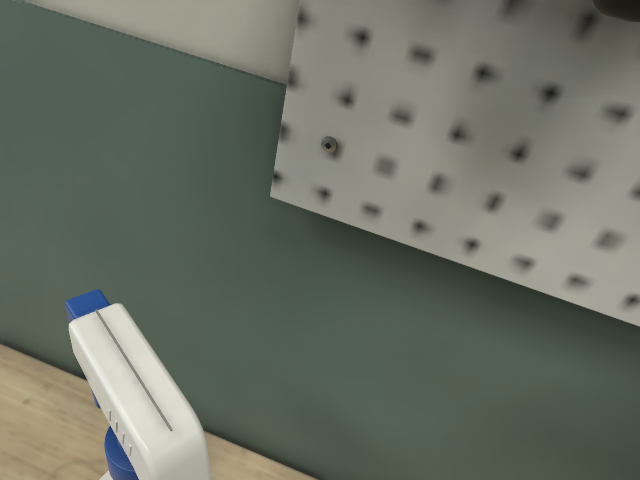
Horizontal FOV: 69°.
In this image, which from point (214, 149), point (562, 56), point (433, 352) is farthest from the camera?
point (433, 352)

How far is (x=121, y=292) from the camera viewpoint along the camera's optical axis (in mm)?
371

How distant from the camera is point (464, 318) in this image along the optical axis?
0.918ft

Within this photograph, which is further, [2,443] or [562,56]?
[2,443]

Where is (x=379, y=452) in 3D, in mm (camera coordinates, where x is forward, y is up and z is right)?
(385, -176, 49)

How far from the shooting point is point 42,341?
0.455 meters

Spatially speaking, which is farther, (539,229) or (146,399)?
(539,229)

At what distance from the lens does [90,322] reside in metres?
0.199

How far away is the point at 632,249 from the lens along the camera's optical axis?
0.200 m

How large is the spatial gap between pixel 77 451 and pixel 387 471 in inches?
10.76

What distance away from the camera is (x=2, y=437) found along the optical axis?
409 millimetres

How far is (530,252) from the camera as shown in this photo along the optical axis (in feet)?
0.708

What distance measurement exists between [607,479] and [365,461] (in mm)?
179

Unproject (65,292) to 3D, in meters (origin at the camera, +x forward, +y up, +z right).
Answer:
(0.395, -0.045, -0.217)

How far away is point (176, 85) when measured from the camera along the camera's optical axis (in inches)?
9.90

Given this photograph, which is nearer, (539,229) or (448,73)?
(448,73)

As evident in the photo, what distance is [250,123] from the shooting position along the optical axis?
25.0 cm

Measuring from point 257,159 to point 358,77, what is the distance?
8.7cm

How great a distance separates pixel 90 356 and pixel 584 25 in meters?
0.223

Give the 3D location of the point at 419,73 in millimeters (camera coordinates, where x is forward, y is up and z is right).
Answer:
(187, 67, 40)

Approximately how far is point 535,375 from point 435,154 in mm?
170

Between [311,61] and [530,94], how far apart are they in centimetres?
8.9

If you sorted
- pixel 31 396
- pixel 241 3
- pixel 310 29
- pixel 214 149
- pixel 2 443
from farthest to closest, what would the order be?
1. pixel 31 396
2. pixel 2 443
3. pixel 214 149
4. pixel 241 3
5. pixel 310 29
